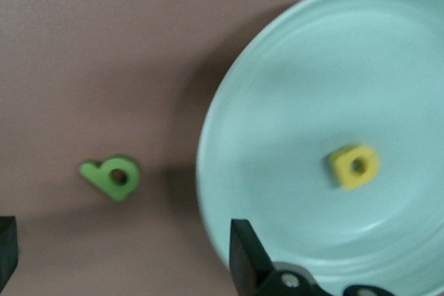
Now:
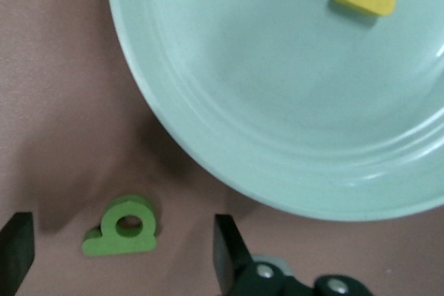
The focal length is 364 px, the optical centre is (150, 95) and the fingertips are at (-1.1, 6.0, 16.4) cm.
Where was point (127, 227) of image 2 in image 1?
[114, 176]
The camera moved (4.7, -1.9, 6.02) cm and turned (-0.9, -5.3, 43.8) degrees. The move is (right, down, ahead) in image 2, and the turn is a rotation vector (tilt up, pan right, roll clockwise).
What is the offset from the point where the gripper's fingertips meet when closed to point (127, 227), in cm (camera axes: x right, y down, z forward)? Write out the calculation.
Same point in image 1: (114, 176)
Lens distortion: small
With the camera's turn undone = (114, 176) rotated by (0.9, 5.3, -43.8) degrees = (209, 161)
Shift in x = 209 - 127 = 82 px
Pixels from centre = 209 - 150 = 59 px
Depth = (focal length * move right - pixels from centre * move ahead) / shift = (364 * 4.7 - 59 * 6.02) / 82 = (1710.8 - 355.18) / 82 = 1355.62 / 82 = 16.5 cm
Right of the camera = (x - centre x) * depth / focal length = (127 - 150) * 16.5 / 364 = -1.0 cm
Down from the camera = (y - centre y) * depth / focal length = (227 - 95) * 16.5 / 364 = 6.0 cm
From the fingertips = (right, down, depth) - fingertips = (-1.0, 6.0, 16.5) - (-1.1, 6.0, 16.4) = (0.1, 0.0, 0.1) cm
Between the fingers? yes
